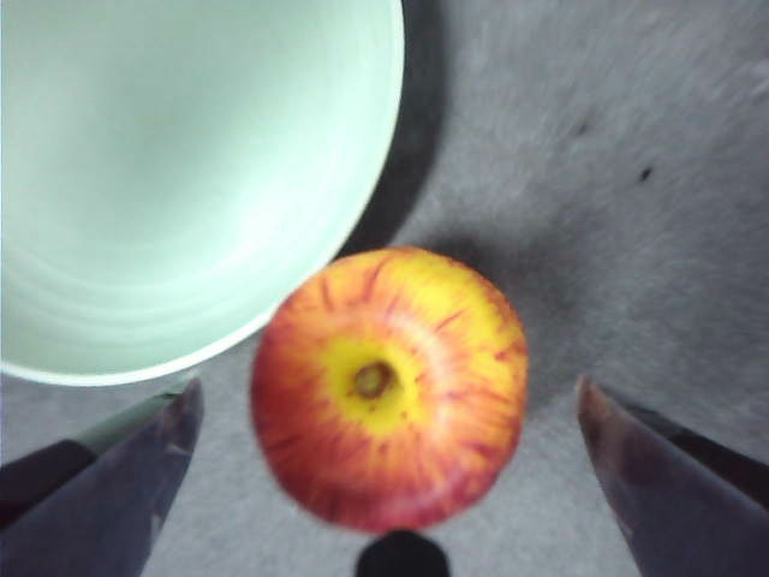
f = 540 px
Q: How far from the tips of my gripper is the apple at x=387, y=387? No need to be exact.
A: 1 cm
